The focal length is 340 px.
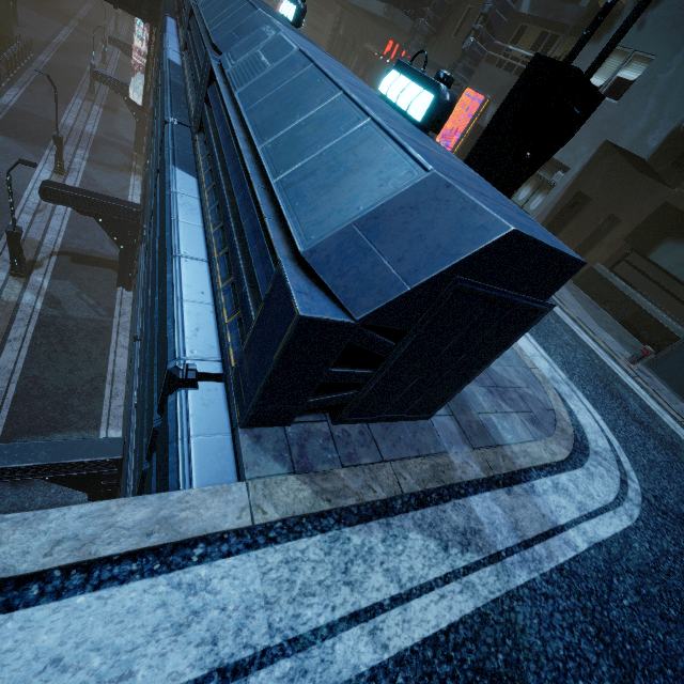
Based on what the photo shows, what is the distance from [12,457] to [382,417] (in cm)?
896

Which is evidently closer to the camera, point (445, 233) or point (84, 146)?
point (445, 233)

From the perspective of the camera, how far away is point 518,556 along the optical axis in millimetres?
2918

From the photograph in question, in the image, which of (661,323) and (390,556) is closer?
(390,556)

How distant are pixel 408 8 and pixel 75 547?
24.0 meters

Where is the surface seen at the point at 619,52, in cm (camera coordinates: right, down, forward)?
(927, -966, 1143)

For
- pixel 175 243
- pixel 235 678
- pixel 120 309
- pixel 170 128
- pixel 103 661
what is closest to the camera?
pixel 103 661

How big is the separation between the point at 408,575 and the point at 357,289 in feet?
6.52

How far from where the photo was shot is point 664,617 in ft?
10.6

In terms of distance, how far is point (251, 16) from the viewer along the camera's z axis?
18.3 feet

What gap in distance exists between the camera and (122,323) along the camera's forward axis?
17.0m

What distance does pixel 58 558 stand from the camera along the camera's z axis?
5.28 ft

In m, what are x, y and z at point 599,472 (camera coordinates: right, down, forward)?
(3.37, 1.72, 4.48)

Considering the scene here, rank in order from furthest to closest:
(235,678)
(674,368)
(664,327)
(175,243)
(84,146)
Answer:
1. (84,146)
2. (664,327)
3. (674,368)
4. (175,243)
5. (235,678)

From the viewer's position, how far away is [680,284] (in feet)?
36.3

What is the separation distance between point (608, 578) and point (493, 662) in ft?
6.04

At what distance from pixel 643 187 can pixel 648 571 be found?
53.2ft

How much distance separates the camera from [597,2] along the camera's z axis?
13906 millimetres

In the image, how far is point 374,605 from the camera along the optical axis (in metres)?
2.13

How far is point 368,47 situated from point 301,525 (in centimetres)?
3115

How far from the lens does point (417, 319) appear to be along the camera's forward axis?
2.20 meters

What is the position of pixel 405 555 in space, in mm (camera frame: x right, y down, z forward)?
(455, 1527, 2449)

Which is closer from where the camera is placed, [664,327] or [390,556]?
[390,556]
